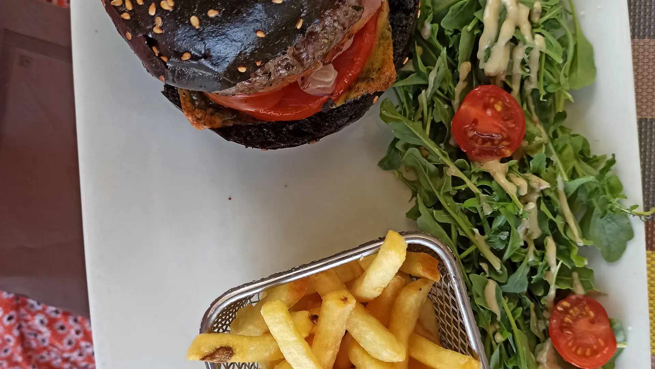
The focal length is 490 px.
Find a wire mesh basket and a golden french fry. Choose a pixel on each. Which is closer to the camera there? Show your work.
Wire mesh basket: at (439, 295), depth ≈ 22.9 cm
Golden french fry: at (244, 343), depth ≈ 18.7 cm
Comparison: 18.7 < 22.9
Closer to the camera: golden french fry
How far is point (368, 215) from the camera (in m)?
0.26
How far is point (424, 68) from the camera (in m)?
0.24
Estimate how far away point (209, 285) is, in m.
0.25
